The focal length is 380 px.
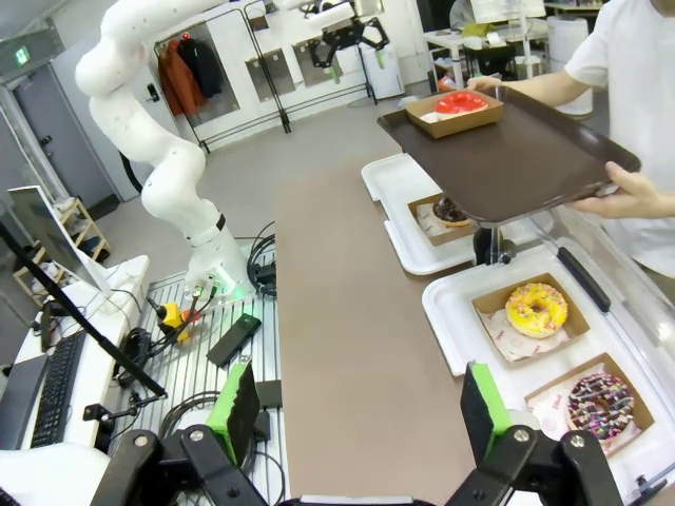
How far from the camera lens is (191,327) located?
970 mm

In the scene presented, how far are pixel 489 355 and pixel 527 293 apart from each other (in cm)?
11.5

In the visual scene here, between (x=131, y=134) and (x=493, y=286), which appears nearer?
(x=493, y=286)

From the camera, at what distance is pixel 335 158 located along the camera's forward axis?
119.14 inches

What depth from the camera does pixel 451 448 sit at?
1.433 ft

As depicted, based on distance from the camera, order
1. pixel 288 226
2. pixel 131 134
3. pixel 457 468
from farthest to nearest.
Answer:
pixel 288 226, pixel 131 134, pixel 457 468

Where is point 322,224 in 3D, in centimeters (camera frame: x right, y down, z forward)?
(-3.8, -8.9, 89.9)

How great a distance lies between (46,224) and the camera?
81.4cm

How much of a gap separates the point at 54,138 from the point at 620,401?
484.3 cm

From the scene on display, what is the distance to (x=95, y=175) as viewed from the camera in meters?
3.702

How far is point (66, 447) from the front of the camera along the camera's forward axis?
0.305 m

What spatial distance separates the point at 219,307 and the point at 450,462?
741 mm

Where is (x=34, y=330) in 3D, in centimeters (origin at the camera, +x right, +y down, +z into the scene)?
(-112.6, 25.5, 108.1)

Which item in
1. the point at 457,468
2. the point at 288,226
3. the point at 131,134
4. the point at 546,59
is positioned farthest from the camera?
the point at 546,59

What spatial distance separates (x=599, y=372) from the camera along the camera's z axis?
0.409 meters

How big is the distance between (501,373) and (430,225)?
0.365m

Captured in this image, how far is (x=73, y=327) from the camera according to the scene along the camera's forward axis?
1.025m

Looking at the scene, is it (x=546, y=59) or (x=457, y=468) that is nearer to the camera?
(x=457, y=468)

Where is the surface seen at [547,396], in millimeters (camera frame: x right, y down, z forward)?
(277, 179, 433)

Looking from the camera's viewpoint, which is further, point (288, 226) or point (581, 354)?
point (288, 226)

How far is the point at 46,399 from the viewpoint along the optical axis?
783 mm

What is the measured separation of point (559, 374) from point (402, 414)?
228 millimetres

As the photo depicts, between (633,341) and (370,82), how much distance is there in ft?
12.919
